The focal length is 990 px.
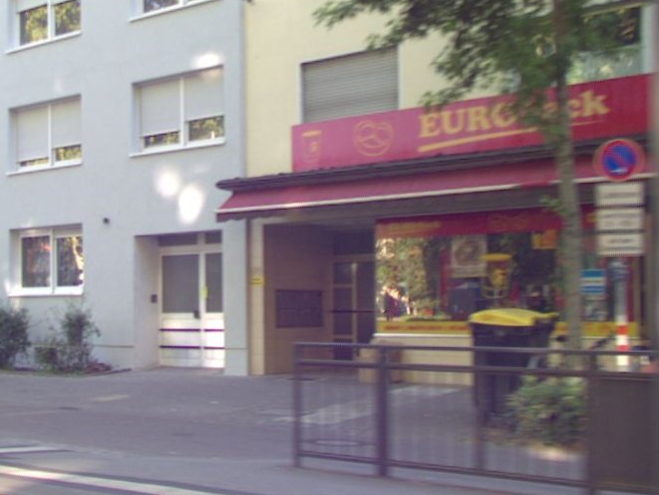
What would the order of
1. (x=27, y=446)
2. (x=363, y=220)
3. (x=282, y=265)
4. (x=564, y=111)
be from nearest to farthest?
1. (x=27, y=446)
2. (x=564, y=111)
3. (x=363, y=220)
4. (x=282, y=265)

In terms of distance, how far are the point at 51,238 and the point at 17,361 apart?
2.91 meters

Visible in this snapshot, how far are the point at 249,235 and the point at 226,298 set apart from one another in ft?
4.21

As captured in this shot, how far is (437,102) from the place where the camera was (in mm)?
17468

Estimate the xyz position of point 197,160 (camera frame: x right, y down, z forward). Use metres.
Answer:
(-2.61, -1.68, 19.72)

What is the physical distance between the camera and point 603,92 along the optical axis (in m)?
15.3

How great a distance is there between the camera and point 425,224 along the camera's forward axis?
57.4 ft

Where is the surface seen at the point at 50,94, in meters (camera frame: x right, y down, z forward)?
(-6.29, -3.40, 21.94)

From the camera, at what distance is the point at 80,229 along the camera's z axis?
847 inches

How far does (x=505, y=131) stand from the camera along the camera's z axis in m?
16.0

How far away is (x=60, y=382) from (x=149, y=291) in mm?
3140

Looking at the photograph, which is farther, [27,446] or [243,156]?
[243,156]

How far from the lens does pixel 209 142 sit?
19913 mm

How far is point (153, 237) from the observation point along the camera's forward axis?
20646 millimetres

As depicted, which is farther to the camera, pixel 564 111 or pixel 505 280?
pixel 505 280

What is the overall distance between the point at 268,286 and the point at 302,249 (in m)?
1.49

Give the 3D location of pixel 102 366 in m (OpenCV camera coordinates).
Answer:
(-4.76, 2.43, 20.42)

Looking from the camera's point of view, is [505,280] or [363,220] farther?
[363,220]

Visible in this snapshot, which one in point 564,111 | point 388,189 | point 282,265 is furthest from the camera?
point 282,265

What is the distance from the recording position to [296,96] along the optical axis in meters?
18.8

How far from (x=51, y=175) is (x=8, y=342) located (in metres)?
3.87

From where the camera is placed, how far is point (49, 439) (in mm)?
10049

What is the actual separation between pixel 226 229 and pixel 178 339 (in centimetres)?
297
